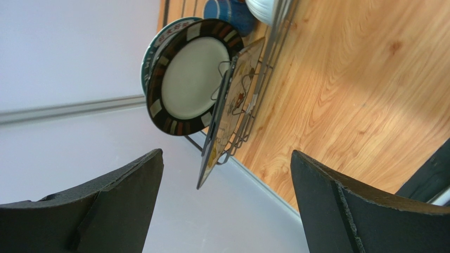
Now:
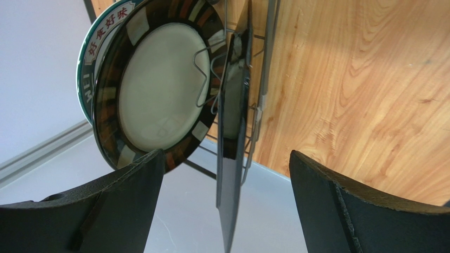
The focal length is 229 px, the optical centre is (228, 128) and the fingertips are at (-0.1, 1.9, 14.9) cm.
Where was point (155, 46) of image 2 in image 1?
[199, 47]
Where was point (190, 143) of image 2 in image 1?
[196, 125]
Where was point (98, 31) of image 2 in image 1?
[168, 30]
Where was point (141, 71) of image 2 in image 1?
[185, 60]
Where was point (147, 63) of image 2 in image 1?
[190, 55]
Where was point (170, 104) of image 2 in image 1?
[194, 89]
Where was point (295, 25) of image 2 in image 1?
[291, 63]
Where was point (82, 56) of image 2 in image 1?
[153, 41]
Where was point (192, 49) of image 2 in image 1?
[220, 58]
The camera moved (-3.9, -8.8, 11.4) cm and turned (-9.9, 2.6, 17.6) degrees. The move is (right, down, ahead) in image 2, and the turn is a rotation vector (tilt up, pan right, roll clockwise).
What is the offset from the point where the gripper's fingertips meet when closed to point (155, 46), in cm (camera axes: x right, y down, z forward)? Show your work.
Same point in image 1: (199, 47)
Lens distortion: small
Without the rotation = (199, 47) rotated by (9.9, -2.6, -17.6) degrees = (154, 15)
Parallax in y = 15 − 46 = -31 px
Pixels from centre = 15 − 128 = -113 px
Depth = (focal length × move down − pixels from centre × move ahead) / parallax = (229 × (-8.8) − (-113) × 11.4) / (-31) = (-2015.2 − (-1288.2)) / (-31) = -727 / (-31) = 23.5 cm
Right of the camera = (x − centre x) × depth / focal length = (155 − 228) × 23.5 / 229 = -7.5 cm
Down from the camera = (y − centre y) × depth / focal length = (46 − 128) × 23.5 / 229 = -8.4 cm
Offset = (right, down, depth) − fingertips = (-7.5, -8.4, 23.5) − (-0.1, 1.9, 14.9) = (-7.4, -10.3, 8.6) cm
Between the fingers? no
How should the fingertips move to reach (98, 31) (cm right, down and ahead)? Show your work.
Same point in image 1: (168, 30)
Lens distortion: small
Without the rotation = (168, 30) rotated by (9.9, -2.6, -17.6) degrees = (115, 5)
Parallax in y = 5 − 31 = -26 px
Pixels from centre = 5 − 128 = -123 px
Depth = (focal length × move down − pixels from centre × move ahead) / parallax = (229 × (-8.8) − (-123) × 11.4) / (-26) = (-2015.2 − (-1402.2)) / (-26) = -613 / (-26) = 23.6 cm
Right of the camera = (x − centre x) × depth / focal length = (98 − 228) × 23.6 / 229 = -13.4 cm
Down from the camera = (y − centre y) × depth / focal length = (31 − 128) × 23.6 / 229 = -10.0 cm
Offset = (right, down, depth) − fingertips = (-13.4, -10.0, 23.6) − (-0.1, 1.9, 14.9) = (-13.3, -11.9, 8.7) cm
Between the fingers? no
